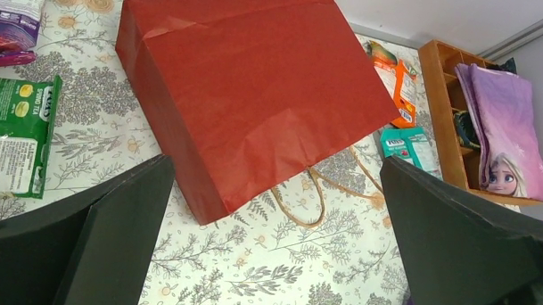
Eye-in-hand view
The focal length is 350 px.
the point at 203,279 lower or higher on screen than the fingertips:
lower
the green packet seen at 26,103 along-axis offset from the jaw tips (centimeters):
17.5
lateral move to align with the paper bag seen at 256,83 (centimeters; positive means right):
-2.9
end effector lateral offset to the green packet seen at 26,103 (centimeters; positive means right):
-28.2
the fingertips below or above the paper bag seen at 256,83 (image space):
below
